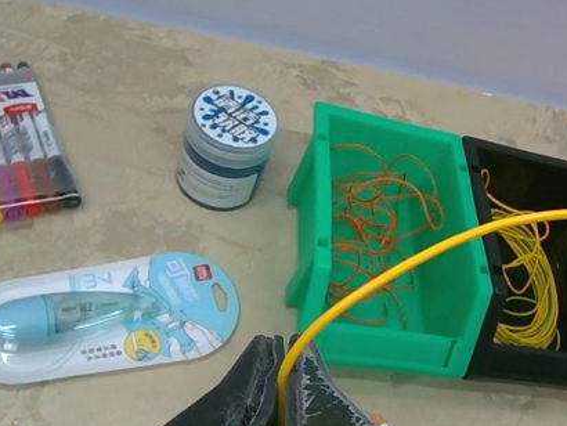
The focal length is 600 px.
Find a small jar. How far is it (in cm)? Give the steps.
Position in the image: (233, 125)
Opposite edges: (207, 206), (243, 89)
Size in the image = √((243 − 207)² + (206 − 89)²) = 122 px
Real size ≈ 8.9 cm
Distance = focal length × real size ÷ size in the image = 600 × 8.9 ÷ 122 = 43.8 cm
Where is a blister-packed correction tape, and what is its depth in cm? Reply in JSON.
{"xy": [143, 311], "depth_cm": 37.8}
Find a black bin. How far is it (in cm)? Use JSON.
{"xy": [538, 183], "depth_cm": 49.8}
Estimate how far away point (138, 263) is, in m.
0.404
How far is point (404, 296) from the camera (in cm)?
45.8
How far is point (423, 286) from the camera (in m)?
0.459
